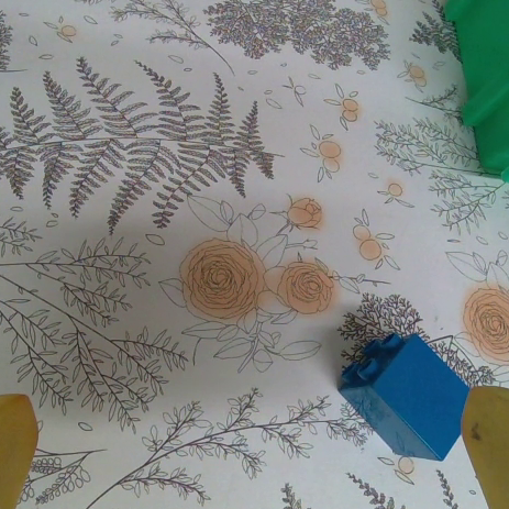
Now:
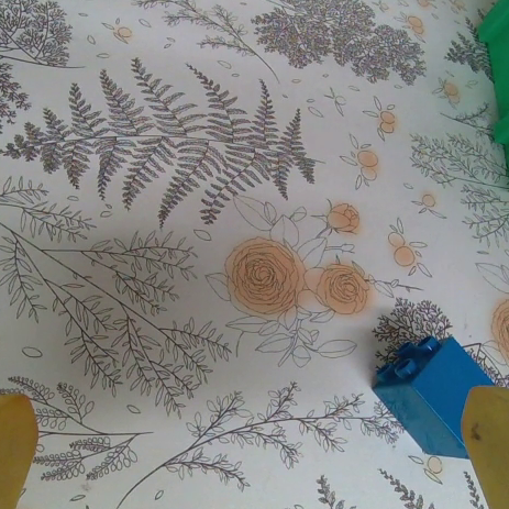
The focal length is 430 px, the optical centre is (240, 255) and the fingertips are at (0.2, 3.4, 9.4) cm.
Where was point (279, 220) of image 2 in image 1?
[237, 219]
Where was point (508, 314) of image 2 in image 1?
[481, 304]
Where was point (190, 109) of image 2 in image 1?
[140, 108]
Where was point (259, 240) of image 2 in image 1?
[216, 241]
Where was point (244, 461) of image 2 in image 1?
[204, 473]
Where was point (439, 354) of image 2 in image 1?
[402, 351]
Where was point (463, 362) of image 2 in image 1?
[428, 358]
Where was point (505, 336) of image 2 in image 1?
[477, 327]
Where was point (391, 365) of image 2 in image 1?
[357, 365]
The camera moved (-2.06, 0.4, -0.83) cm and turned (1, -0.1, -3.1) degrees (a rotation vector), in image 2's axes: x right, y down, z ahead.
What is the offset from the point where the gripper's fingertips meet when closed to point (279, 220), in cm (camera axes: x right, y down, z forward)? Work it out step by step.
Same point in image 1: (237, 219)
Lens distortion: small
Without the rotation = (237, 219) rotated by (-1, 0.1, 3.1) degrees = (239, 226)
Parallax in x = 239 − 279 = -40 px
Pixels from centre = 239 − 240 = -1 px
Depth = (focal length × move right − pixels from centre × move ahead) ÷ parallax = (430 × (-2.06) − (-1) × (-0.83)) ÷ (-40) = (-885.8 − 0.83) ÷ (-40) = -886.63 ÷ (-40) = 22.2 cm
Right of the camera = (x − centre x) × depth ÷ focal length = (279 − 240) × 22.2 ÷ 430 = 2.0 cm
Down from the camera = (y − centre y) × depth ÷ focal length = (220 − 255) × 22.2 ÷ 430 = -1.8 cm
From the fingertips = (right, down, depth) − fingertips = (2.0, -1.8, 22.2) − (0.2, 3.4, 9.4) = (1.8, -5.2, 12.8) cm
Between the fingers? no
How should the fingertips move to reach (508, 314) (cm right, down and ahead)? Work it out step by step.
Same point in image 1: (481, 304)
Lens distortion: small
Without the rotation = (481, 304) rotated by (-1, 0.1, 3.1) degrees = (479, 325)
Parallax in x = 479 − 508 = -29 px
Pixels from centre = 479 − 240 = 239 px
Depth = (focal length × move right − pixels from centre × move ahead) ÷ parallax = (430 × (-2.06) − 239 × (-0.83)) ÷ (-29) = (-885.8 − (-198.37)) ÷ (-29) = -687.43 ÷ (-29) = 23.7 cm
Right of the camera ≈ 15.0 cm
Down from the camera ≈ 3.3 cm
From the fingertips = (right, down, depth) − fingertips = (15.0, 3.3, 23.7) − (0.2, 3.4, 9.4) = (14.8, -0.1, 14.3) cm
Between the fingers? no
